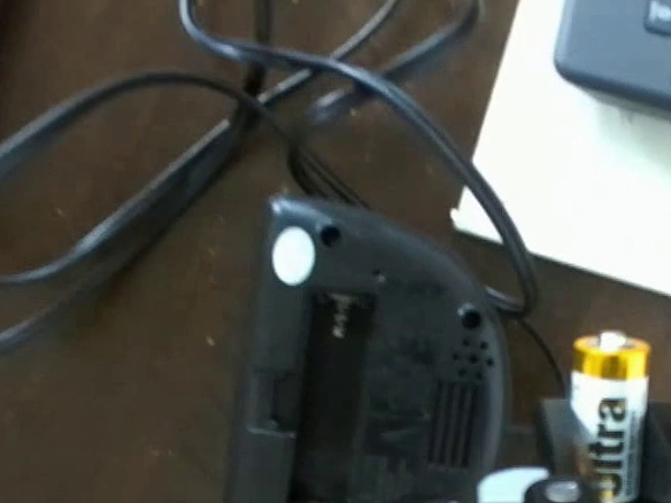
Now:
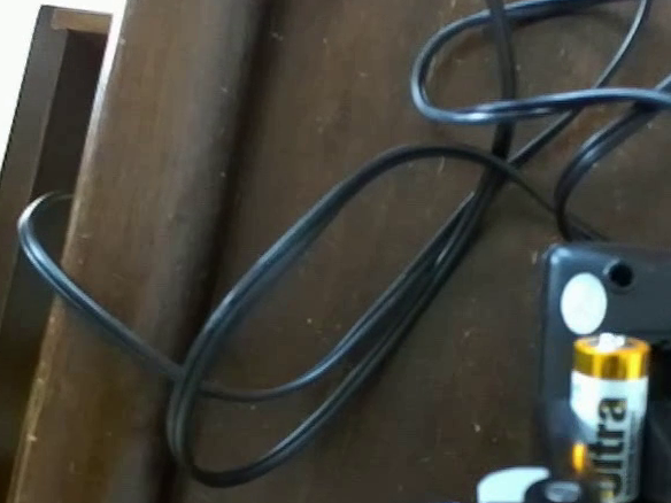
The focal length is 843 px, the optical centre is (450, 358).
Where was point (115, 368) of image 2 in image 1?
out of view
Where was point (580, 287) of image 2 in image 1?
[292, 240]
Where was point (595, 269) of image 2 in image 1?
[309, 225]
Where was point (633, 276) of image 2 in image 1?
[341, 238]
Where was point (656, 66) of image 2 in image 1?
[424, 27]
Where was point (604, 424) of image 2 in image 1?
moved
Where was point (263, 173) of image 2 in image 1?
[25, 53]
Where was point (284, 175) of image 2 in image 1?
[47, 59]
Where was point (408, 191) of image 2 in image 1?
[172, 101]
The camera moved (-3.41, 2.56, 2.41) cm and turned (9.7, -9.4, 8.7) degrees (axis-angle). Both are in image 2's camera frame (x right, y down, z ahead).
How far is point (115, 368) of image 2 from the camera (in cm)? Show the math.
Same point in image 1: out of view, so can't triangulate
Depth: about 22.5 cm
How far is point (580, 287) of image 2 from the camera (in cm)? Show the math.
Same point in image 1: (292, 240)
Lens distortion: small
Corrected for the turn = (292, 240) rotated by (-9.7, 9.4, -8.7) degrees = (428, 398)
Disparity in x = 428 - 580 = -152 px
Pixels from centre = 428 - 450 = -22 px
Depth = (focal length * move right - pixels from centre * move ahead) / disparity = (843 * (-3.41) - (-22) * 2.41) / (-152) = (-2874.63 - (-53.02)) / (-152) = -2821.61 / (-152) = 18.6 cm
